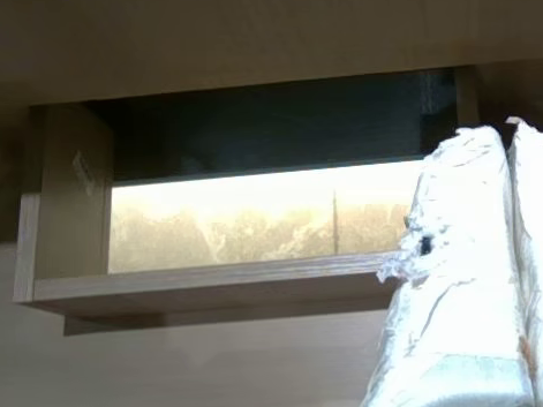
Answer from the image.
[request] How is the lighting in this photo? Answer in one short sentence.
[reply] The lighting is uneven, with overexposed bright areas and deep shadows.
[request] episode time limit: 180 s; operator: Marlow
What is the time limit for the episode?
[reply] 180 seconds
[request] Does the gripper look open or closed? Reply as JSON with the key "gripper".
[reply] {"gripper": "closed"}
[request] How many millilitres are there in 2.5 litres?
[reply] 2,500 millilitres
[request] distance from camera to the spot at (288, 104)?
[reply] roughly 84.3 centimeters
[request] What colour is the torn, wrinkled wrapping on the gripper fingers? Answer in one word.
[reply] White
[request] What's the range from the camera to the drawer seen at (104, 402)?
[reply] roughly 75.7 centimeters
